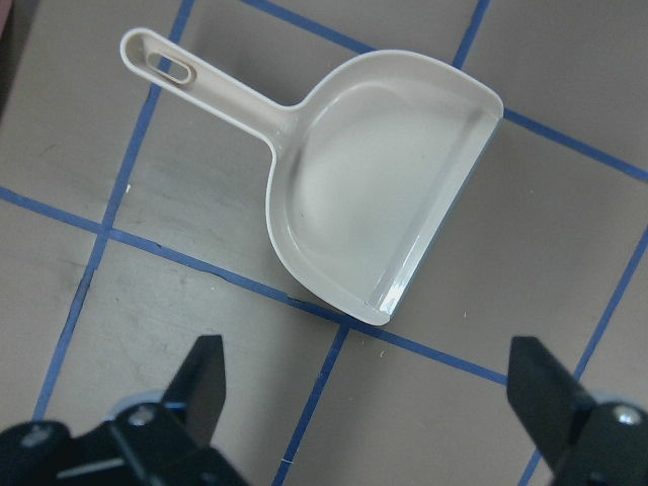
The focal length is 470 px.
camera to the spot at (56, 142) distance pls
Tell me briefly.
41.4 cm from the camera.
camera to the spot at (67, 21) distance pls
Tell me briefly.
40.2 cm from the camera.
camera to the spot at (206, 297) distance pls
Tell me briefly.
44.2 cm from the camera.
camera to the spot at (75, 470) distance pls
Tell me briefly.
9.0 cm from the camera.
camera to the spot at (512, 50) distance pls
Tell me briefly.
42.8 cm from the camera.
